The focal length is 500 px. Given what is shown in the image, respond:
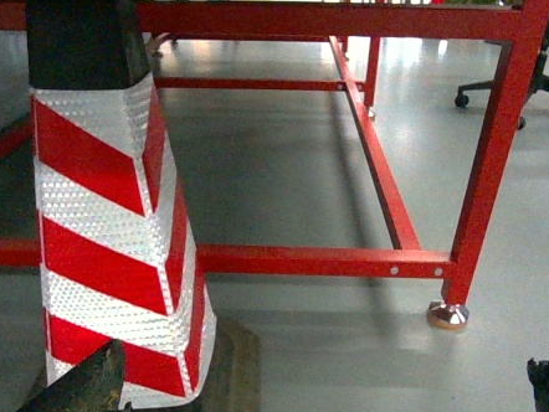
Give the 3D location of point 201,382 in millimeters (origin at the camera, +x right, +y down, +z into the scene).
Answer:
(-103, 250, 684)

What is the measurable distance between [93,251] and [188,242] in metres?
0.152

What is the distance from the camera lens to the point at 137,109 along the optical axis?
542mm

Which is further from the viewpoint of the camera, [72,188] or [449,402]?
[449,402]

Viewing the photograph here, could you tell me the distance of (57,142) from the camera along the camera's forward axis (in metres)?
0.526

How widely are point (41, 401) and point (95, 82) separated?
1.590ft

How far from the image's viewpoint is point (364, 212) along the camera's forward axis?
1364 mm

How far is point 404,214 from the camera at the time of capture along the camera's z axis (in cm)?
106.7

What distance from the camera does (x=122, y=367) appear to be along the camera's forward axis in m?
0.093

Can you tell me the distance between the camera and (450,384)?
0.811 metres

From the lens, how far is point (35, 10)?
0.489 meters

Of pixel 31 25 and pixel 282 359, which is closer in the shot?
pixel 31 25

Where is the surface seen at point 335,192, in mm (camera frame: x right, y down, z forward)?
(184, -37, 1499)

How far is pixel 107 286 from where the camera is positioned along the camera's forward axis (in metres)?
0.581

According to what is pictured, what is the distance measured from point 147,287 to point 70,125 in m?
0.201

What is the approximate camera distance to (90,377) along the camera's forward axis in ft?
0.274

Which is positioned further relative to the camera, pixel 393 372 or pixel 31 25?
pixel 393 372

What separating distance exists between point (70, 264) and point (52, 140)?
0.142m

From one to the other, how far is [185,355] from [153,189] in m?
0.229

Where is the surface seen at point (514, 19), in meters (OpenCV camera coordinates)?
(0.318, -0.247, 0.675)

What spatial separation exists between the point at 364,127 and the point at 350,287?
0.694 m
